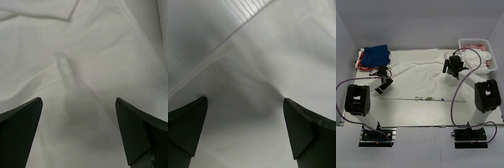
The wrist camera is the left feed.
Taken left-right from the claw, the cloth at (42, 52) is located 62mm left.
Ignoring sideways offset, the cloth at (42, 52) is ahead of the fingertips along the gripper's axis by 98mm.
